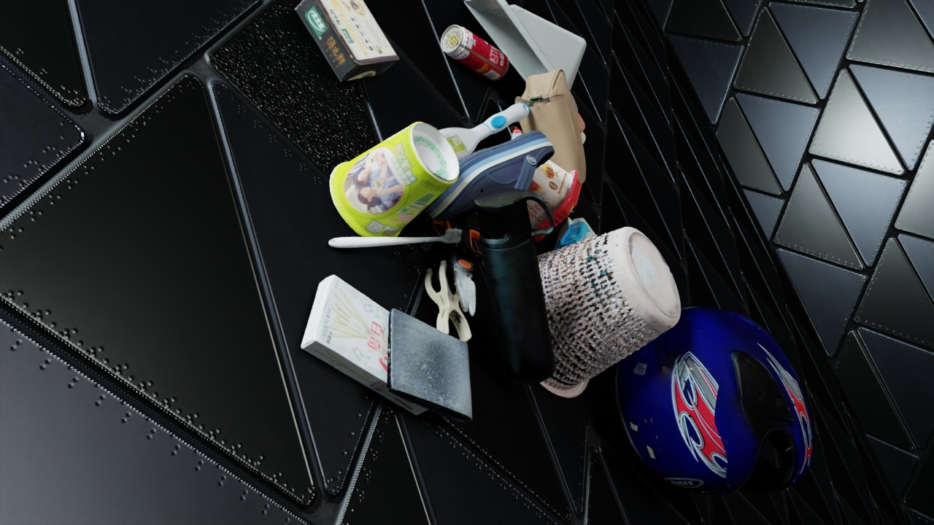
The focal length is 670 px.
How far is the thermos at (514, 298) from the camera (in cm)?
81.6
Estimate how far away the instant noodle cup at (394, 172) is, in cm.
78.0
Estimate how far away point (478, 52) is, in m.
1.161
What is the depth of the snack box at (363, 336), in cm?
70.0
